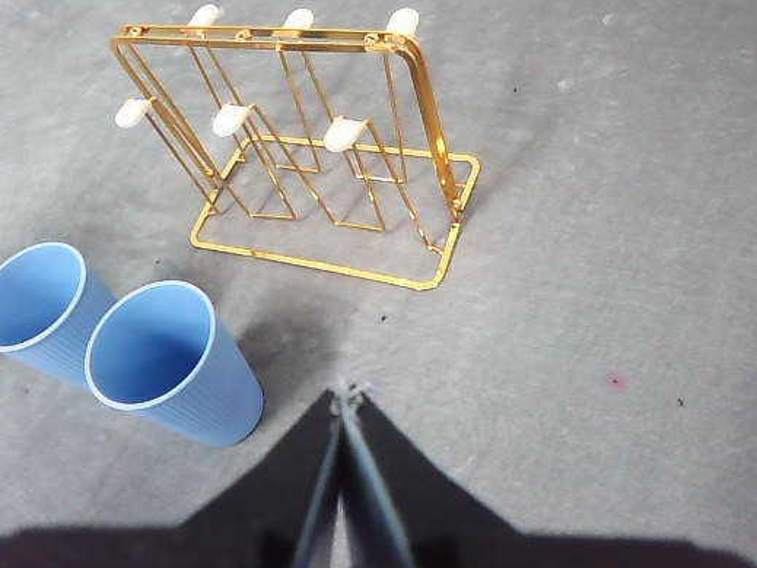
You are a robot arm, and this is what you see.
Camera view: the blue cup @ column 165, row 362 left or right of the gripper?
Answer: Left
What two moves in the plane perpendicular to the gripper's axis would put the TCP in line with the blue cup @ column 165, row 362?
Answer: 126 millimetres left and 146 millimetres down
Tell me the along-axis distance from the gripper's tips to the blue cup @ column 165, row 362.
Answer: 294 millimetres
